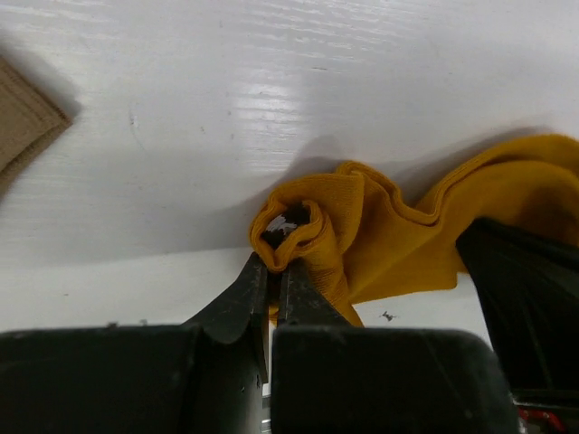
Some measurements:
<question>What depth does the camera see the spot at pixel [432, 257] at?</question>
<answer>About 7.3 in.</answer>
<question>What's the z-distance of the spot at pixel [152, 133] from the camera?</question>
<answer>About 4.6 in.</answer>
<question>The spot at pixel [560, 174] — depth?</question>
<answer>About 6.2 in.</answer>
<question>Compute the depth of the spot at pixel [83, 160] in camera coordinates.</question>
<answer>About 4.6 in.</answer>
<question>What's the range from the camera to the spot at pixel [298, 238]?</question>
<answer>About 5.1 in.</answer>
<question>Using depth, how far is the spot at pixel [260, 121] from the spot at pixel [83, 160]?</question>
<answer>About 2.4 in.</answer>
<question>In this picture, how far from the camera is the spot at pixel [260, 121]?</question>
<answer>About 4.9 in.</answer>
